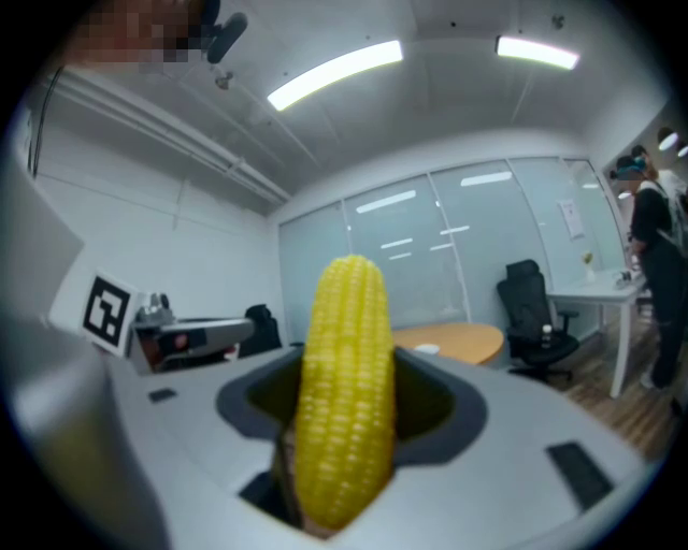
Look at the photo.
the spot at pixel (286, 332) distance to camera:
2.09 meters.
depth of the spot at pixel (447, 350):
0.73 meters.
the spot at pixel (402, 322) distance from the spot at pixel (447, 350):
0.84 meters.
